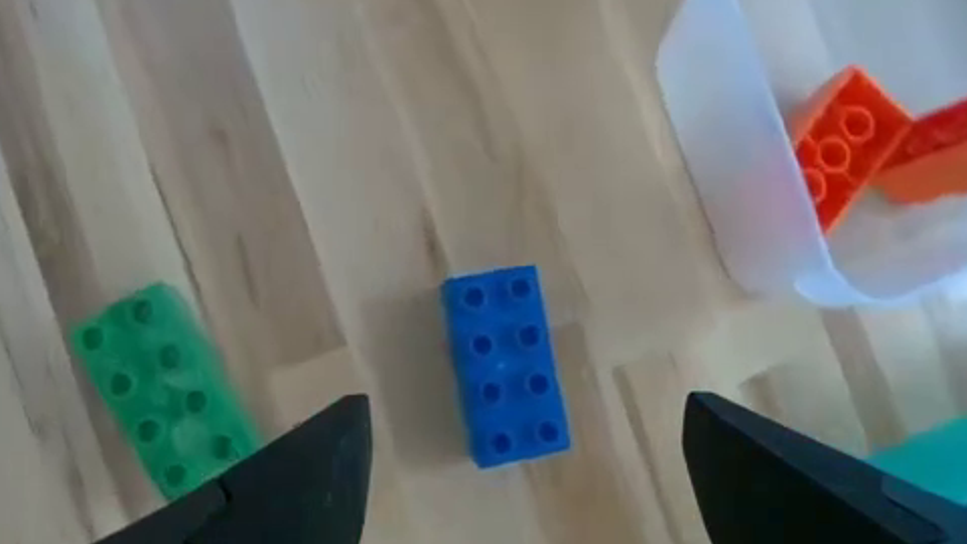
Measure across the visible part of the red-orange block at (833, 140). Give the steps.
Real span ≈ 3.6 cm
Opposite edges: (801, 110), (871, 176)
Span in pixels = √((871 - 801)² + (176 - 110)²) = 96 px
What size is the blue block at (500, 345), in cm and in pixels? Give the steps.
Real span ≈ 6.3 cm
Opposite edges: (486, 273), (523, 459)
Span in pixels = √((523 - 486)² + (459 - 273)²) = 190 px
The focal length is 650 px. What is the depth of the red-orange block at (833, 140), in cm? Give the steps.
Depth = focal length · real span / span in pixels = 650 · 3.6 / 96 = 24.4 cm
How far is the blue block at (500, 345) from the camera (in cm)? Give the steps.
Depth = focal length · real span / span in pixels = 650 · 6.3 / 190 = 21.6 cm
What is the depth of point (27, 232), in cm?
21.5
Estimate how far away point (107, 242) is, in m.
0.22
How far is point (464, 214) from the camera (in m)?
0.24
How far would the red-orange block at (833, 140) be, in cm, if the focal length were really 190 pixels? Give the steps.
Depth = focal length · real span / span in pixels = 190 · 3.6 / 96 = 7.1 cm
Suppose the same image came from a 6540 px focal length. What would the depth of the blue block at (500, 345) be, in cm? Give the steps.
Depth = focal length · real span / span in pixels = 6540 · 6.3 / 190 = 216.9 cm
